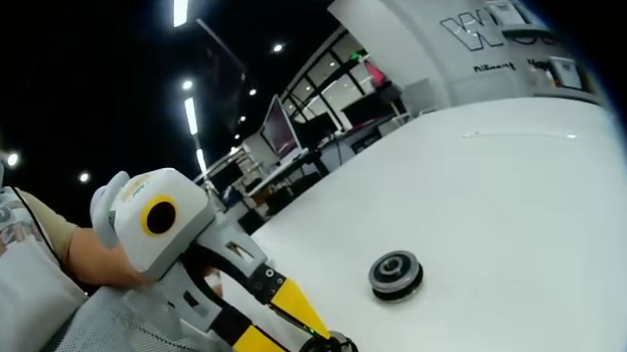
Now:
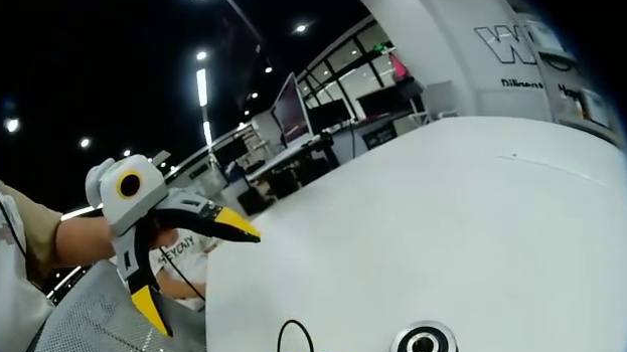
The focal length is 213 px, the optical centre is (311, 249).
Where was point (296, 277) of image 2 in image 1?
[299, 259]
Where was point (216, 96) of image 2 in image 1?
[206, 123]
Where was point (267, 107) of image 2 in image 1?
[256, 129]
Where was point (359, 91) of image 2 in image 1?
[342, 102]
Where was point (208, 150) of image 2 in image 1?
[204, 177]
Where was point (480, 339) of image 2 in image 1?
[447, 265]
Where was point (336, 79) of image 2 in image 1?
[319, 94]
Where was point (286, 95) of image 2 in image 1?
[273, 115]
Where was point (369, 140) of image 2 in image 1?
[357, 148]
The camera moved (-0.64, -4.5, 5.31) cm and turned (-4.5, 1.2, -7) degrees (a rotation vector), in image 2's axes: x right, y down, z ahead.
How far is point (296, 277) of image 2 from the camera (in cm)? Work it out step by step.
Same point in image 1: (299, 259)
Lens distortion: small
Corrected for the turn = (299, 259) rotated by (4.5, -1.2, 7) degrees = (294, 240)
Shift in y = 240 - 277 = -37 px
Pixels from centre = 240 - 249 = -9 px
Depth = (focal length * move down - pixels from centre * move ahead) / shift = (213 * (-4.5) - (-9) * 5.31) / (-37) = (-958.5 - (-47.79)) / (-37) = -910.71 / (-37) = 24.6 cm
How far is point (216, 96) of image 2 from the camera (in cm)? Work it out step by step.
Same point in image 1: (206, 123)
Lens distortion: too large to triangulate
Depth ≈ 251.1 cm
